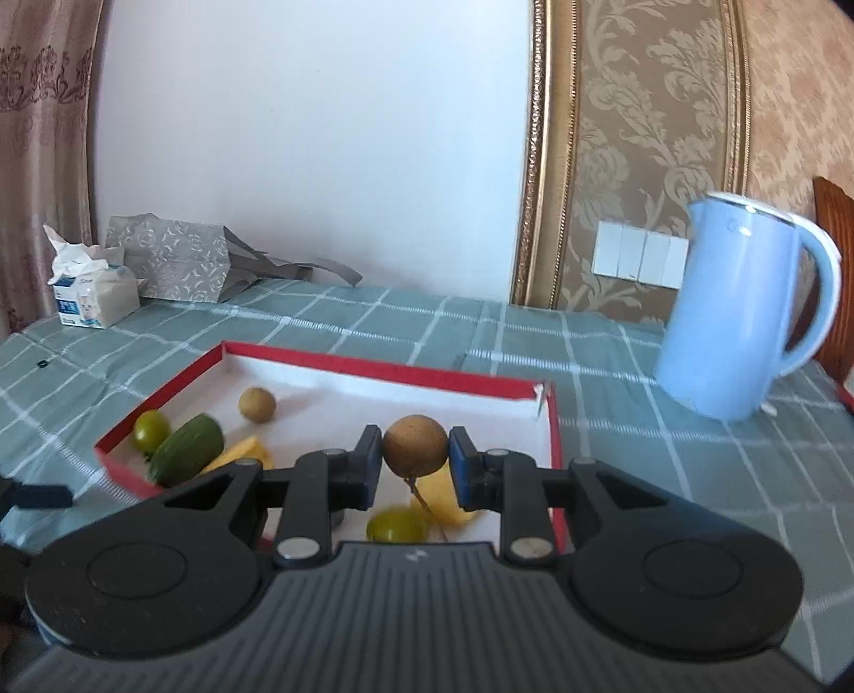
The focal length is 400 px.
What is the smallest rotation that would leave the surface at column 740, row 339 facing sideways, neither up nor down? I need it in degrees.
11°
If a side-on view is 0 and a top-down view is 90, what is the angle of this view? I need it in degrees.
27°
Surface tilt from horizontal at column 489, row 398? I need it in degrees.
67°
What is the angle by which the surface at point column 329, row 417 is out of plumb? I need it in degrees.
88°
